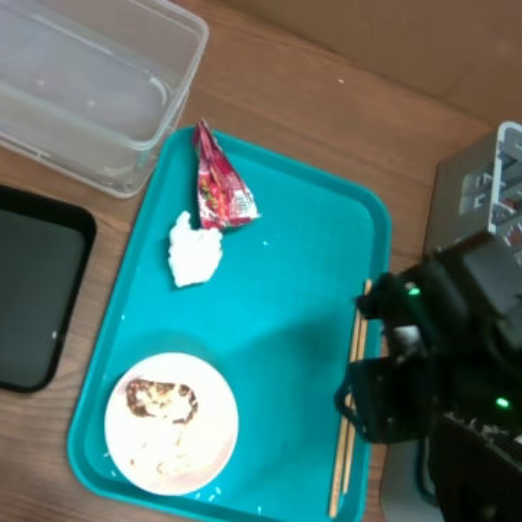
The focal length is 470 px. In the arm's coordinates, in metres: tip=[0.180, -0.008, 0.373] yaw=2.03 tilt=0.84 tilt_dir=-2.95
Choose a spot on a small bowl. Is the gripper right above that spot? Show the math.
Small bowl: at (179, 369)
Spot straight below the gripper: (88, 429)
Gap right in the picture ~ 0.082 m
Gap up in the picture ~ 0.057 m
Picture right, in the arm's axes = (cos(yaw), sin(yaw)) = (cos(2.03), sin(2.03)) = (-0.443, 0.896)
Picture up, in the arm's axes = (-sin(yaw), cos(yaw)) = (-0.896, -0.443)
Move = gap right * picture right + gap up * picture up = 0.082 * (-0.443, 0.896) + 0.057 * (-0.896, -0.443) = (-0.087, 0.048) m
New position = tip + move = (0.180, -0.008) + (-0.087, 0.048) = (0.093, 0.040) m
Distance to move = sqrt((-0.087)**2 + 0.048**2) = 0.099 m
Lined up (within 0.02 m)? 0.099 >= 0.02, so no
